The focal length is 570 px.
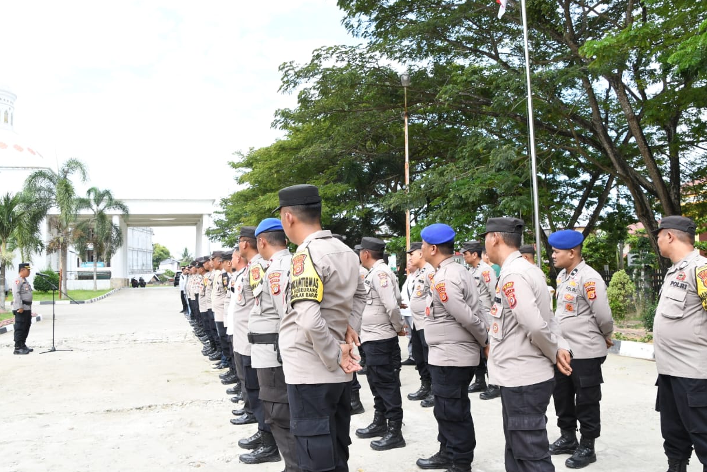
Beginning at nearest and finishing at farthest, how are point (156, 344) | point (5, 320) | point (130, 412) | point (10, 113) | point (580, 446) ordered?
point (580, 446) < point (130, 412) < point (156, 344) < point (5, 320) < point (10, 113)

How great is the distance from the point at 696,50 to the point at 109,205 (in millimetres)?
40247

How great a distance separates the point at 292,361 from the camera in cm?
300

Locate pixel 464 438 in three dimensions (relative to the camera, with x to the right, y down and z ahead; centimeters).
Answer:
(79, 144, 405)

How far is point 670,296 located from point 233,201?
2598 cm

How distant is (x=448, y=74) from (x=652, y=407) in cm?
1193

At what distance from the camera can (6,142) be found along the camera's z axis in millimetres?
69039

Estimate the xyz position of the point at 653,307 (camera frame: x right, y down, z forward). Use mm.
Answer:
(5791, 1388, 10987)

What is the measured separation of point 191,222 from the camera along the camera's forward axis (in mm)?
61235

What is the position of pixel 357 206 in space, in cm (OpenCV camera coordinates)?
(15, -100, 1977)

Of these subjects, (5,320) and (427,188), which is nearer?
(427,188)

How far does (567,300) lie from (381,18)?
12.2 meters

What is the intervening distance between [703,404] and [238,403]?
4.74 metres

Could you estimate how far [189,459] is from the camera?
4.62 meters

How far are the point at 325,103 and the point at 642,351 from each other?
35.3 ft

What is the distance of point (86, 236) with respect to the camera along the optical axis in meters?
39.7

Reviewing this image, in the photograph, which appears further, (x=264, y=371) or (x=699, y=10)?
(x=699, y=10)

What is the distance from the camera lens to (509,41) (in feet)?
48.9

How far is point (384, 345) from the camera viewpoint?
5332 millimetres

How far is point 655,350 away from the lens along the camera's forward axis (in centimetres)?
385

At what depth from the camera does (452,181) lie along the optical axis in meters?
13.8

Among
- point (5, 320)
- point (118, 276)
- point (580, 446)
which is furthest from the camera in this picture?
point (118, 276)
